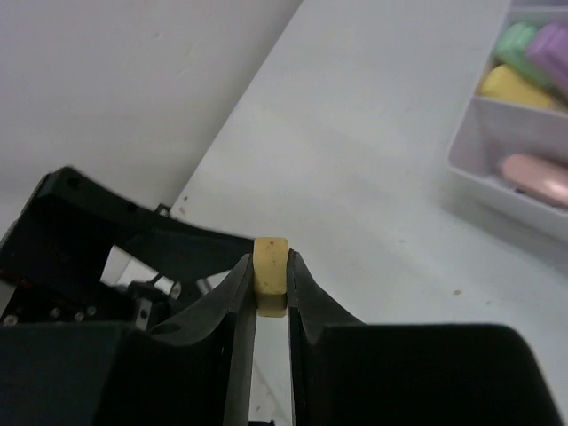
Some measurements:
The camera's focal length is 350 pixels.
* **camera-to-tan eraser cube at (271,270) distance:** 0.129 metres.
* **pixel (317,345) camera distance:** 0.041 metres.
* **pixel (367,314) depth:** 0.336 metres.
